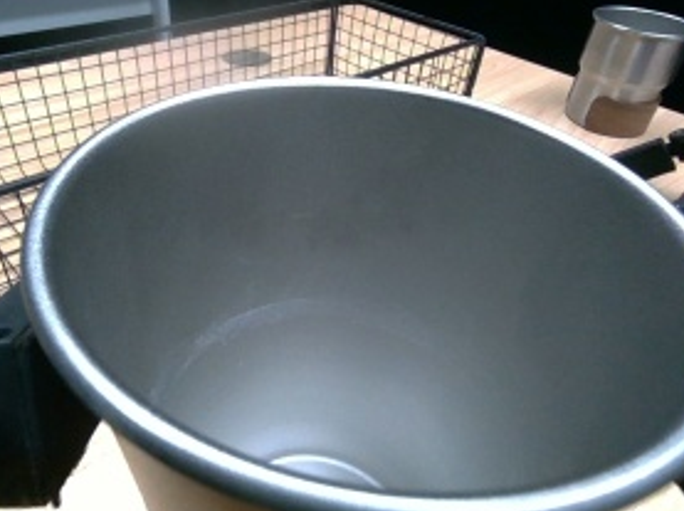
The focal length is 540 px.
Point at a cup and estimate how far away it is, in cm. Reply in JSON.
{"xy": [640, 38], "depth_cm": 39.7}
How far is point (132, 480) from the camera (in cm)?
19.3
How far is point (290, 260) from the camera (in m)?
0.119
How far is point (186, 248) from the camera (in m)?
0.099
